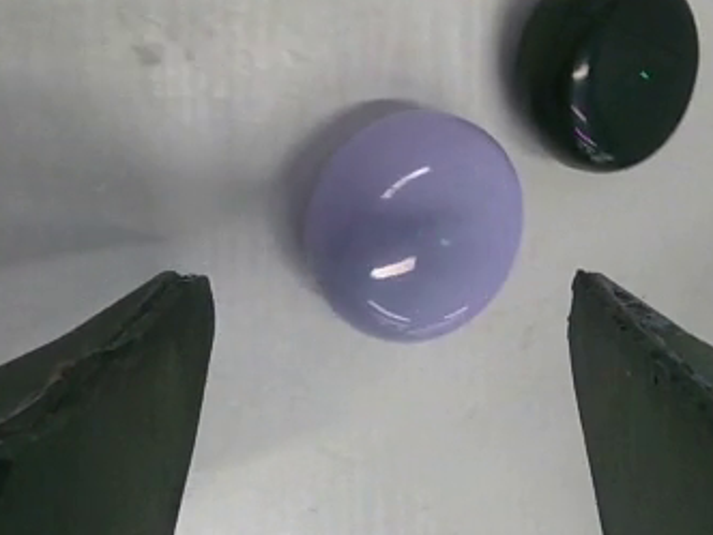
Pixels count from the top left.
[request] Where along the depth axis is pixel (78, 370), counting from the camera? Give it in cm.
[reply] 9.8cm.
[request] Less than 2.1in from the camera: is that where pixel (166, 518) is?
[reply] No.
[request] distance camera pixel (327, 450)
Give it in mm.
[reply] 196mm.
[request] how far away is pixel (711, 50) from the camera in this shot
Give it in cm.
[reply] 22.3cm.
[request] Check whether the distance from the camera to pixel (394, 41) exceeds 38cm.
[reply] No.
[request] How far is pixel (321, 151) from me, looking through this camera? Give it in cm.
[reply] 17.2cm.
